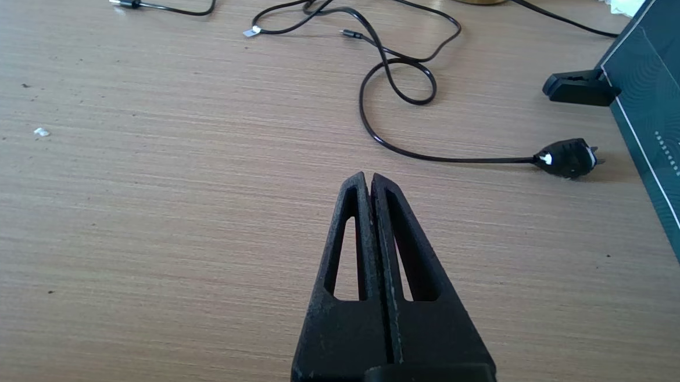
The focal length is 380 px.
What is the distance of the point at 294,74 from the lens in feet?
1.198

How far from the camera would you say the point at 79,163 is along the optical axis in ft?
0.947

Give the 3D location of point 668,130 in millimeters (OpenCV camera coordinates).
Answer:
(263, -49, 301)

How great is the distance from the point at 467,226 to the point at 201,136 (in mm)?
224

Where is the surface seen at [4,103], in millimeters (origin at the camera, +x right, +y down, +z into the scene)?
(-289, -76, 321)

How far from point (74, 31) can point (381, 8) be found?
1.085 feet

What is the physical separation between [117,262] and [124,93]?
169 millimetres

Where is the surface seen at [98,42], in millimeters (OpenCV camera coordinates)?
(-242, -149, 375)

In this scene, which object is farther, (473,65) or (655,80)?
(473,65)

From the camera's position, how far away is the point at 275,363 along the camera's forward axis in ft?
0.705

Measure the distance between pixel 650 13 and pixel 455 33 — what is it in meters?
0.172

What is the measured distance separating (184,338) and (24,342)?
0.091 metres

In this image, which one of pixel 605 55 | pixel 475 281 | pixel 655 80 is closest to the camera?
pixel 475 281

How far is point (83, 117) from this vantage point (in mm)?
316

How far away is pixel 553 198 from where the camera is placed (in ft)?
0.990

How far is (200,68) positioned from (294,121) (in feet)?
0.378

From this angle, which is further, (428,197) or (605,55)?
(605,55)

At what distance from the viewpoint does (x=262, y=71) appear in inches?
14.35

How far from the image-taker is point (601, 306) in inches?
9.90

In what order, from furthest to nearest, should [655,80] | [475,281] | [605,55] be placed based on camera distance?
[605,55] > [655,80] > [475,281]

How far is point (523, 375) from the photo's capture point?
22.2 centimetres

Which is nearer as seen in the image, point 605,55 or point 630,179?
point 630,179

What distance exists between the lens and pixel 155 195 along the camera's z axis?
276 millimetres
